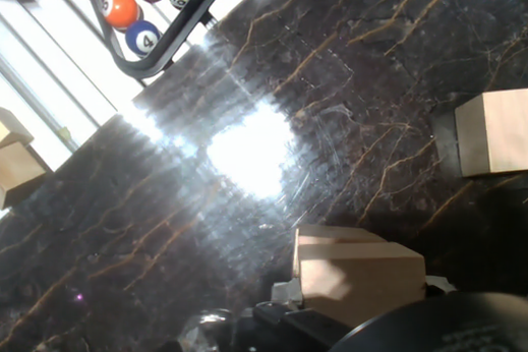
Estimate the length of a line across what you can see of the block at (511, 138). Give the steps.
Physical size ≈ 4.9 cm
Edges: (506, 91), (515, 170)
Size in pixels = sqrt((515 - 506)^2 + (170 - 91)^2) = 80 px
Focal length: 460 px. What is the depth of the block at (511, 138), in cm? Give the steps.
Distance from the camera = focal length * physical size / size in pixels = 460 * 4.9 / 80 = 28.2 cm
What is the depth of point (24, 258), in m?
0.343
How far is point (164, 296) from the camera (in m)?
0.340
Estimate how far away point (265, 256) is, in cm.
33.9
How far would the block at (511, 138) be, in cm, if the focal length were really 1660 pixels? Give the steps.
Distance from the camera = focal length * physical size / size in pixels = 1660 * 4.9 / 80 = 101.7 cm
